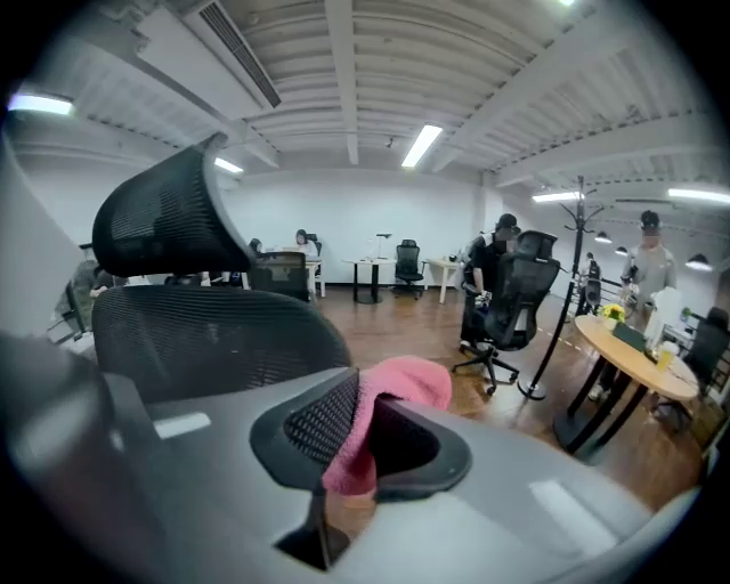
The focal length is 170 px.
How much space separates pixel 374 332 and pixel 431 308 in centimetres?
127.7

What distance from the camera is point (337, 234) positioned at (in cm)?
346.3

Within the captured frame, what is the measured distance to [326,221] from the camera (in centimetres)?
339.9

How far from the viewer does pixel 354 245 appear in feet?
11.56

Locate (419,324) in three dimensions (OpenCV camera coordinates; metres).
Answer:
(0.736, 0.534, 2.285)

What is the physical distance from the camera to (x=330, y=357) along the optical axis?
0.14 meters

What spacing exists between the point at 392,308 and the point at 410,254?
1.28m

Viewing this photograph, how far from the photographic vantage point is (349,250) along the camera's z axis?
3542mm

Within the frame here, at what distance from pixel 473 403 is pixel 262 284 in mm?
1934

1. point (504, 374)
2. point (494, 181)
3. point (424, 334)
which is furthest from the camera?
point (494, 181)

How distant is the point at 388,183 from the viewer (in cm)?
321.9

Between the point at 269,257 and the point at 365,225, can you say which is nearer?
the point at 269,257

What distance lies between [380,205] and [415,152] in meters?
1.42

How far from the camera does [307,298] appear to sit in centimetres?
145.4

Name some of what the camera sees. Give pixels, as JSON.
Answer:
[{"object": "cloth", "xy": [413, 381]}]

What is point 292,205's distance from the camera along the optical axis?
328.1 centimetres

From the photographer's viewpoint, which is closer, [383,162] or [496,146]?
[496,146]

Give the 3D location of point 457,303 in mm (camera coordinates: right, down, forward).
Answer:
(1755, 346, 3040)
